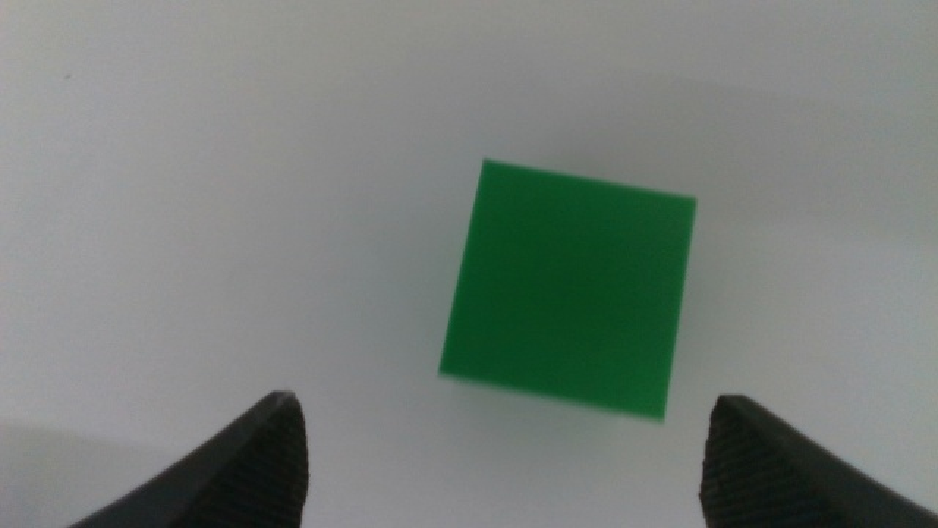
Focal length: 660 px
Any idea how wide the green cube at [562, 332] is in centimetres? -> A gripper closing on the green cube at [562, 332] needs an opening of about 5.4 cm.
